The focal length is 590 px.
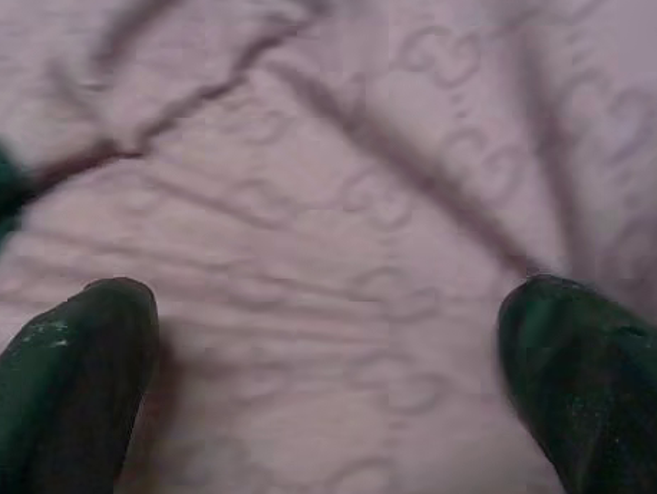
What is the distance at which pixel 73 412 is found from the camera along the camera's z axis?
0.065 m

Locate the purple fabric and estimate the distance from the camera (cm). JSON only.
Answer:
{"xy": [340, 223], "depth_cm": 11.6}

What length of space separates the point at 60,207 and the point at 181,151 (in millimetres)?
29

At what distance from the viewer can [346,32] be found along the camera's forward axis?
0.131 meters

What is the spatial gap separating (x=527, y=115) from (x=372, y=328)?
5.0 cm

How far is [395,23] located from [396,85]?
0.014m

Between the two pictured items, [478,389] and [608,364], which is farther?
[478,389]

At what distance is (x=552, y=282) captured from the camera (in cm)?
9.2

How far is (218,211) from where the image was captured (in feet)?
0.399

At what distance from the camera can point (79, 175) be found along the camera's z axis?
0.427 ft

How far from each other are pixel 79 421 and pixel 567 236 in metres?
0.084

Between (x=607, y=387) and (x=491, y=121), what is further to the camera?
(x=491, y=121)

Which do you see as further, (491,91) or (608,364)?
(491,91)

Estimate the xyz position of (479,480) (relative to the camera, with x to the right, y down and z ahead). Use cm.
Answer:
(2.4, 3.6, 9.0)

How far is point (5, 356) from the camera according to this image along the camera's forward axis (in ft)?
0.219

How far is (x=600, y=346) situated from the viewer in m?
0.074

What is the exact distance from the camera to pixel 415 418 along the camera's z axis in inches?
3.82

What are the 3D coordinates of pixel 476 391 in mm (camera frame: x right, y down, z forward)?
(25, 24, 99)
